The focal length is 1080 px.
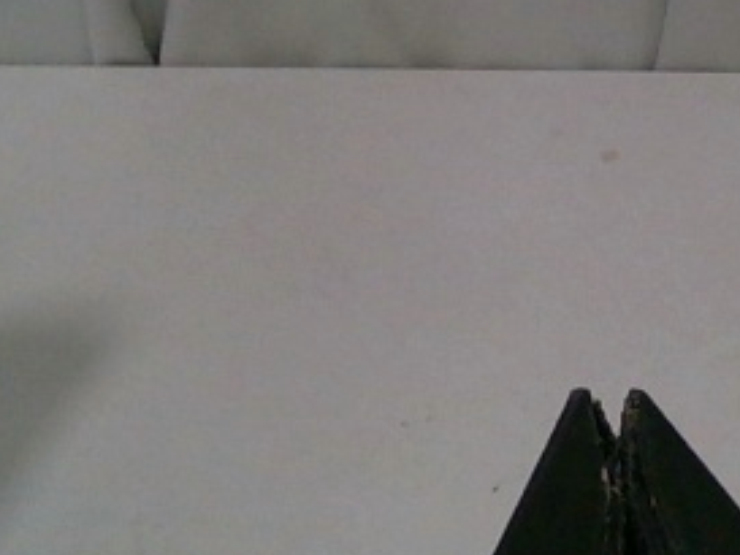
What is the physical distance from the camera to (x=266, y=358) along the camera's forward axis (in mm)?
407

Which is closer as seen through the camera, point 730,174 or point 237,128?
point 730,174

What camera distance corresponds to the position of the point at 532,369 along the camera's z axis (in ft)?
1.291

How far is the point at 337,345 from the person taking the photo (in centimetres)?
41.1

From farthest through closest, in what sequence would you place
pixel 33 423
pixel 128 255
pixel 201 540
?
pixel 128 255 → pixel 33 423 → pixel 201 540

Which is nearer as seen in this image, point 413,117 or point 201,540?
point 201,540

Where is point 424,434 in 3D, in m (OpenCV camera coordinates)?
(0.019, 0.052, 0.370)

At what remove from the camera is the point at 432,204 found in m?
0.487

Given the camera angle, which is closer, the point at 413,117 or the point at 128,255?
the point at 128,255

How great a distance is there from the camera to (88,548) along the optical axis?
0.341m

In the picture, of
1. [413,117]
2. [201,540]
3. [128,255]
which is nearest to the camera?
[201,540]

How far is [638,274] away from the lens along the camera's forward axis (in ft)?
1.431

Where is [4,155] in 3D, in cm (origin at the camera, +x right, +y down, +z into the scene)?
(-17.6, -6.1, 54.3)

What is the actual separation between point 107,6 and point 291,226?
18.7cm

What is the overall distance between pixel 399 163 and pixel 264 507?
215 mm

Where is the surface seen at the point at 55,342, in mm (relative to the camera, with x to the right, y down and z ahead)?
(-116, 23, 422)

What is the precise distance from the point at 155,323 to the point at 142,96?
20.2 cm

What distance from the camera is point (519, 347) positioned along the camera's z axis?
404 millimetres

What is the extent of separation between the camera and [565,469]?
3.33 inches

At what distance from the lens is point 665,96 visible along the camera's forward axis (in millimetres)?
559

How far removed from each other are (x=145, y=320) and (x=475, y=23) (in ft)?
0.835

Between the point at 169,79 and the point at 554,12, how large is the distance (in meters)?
0.215

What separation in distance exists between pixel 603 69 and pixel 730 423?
27.7 centimetres
